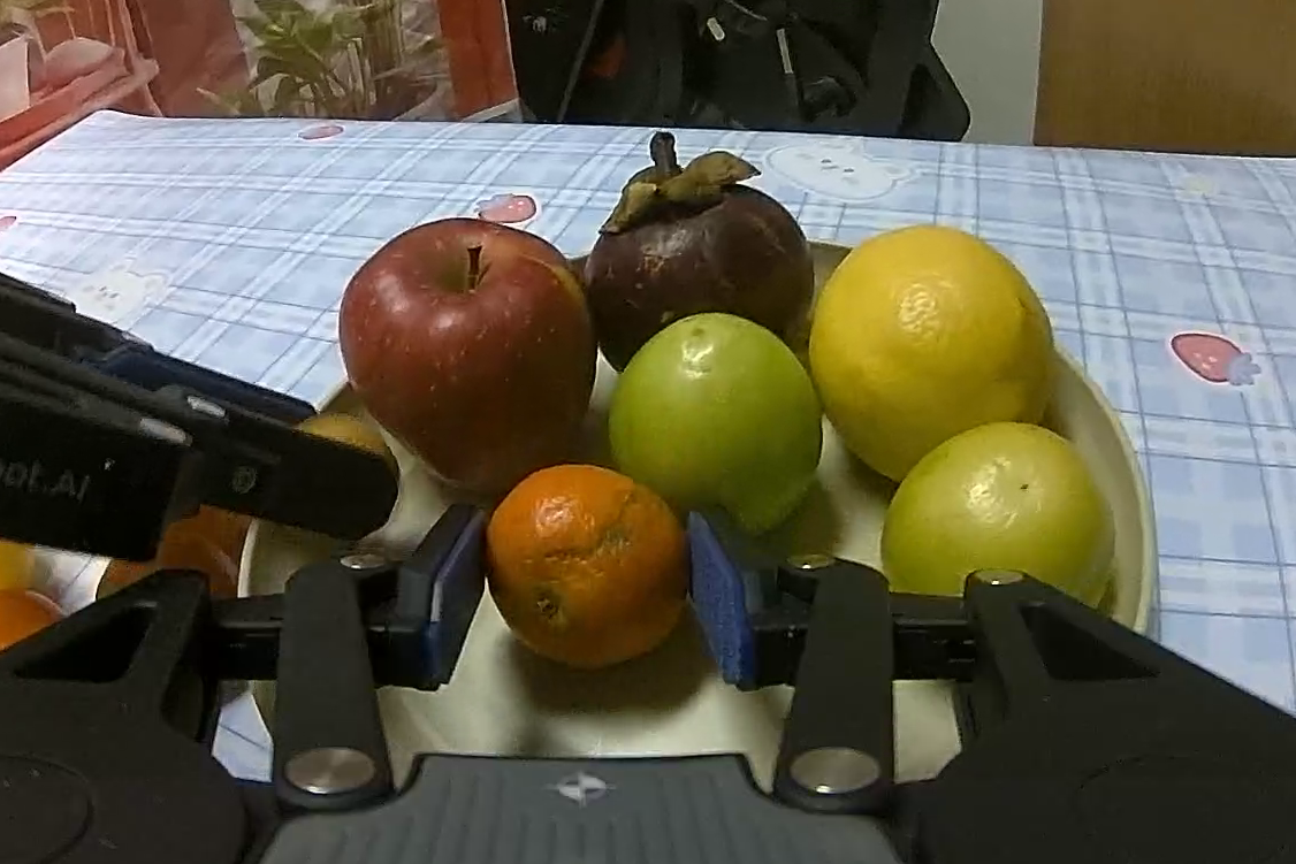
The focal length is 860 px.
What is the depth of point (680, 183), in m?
0.204
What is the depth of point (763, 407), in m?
0.162
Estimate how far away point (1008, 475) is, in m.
0.132
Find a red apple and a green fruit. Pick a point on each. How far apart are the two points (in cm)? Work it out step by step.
Red apple: at (462, 325), depth ≈ 18.0 cm
Green fruit: at (717, 423), depth ≈ 16.2 cm
Difference across the image ≈ 5.4 cm
Depth difference = 18.0 − 16.2 = 1.8 cm
Straight-line distance = √(difference across the image² + depth difference²) = √(5.4² + 1.8²) = 5.7 cm
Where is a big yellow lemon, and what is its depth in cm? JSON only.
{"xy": [929, 335], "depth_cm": 16.1}
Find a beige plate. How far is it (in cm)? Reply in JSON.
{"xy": [507, 698], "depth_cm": 16.2}
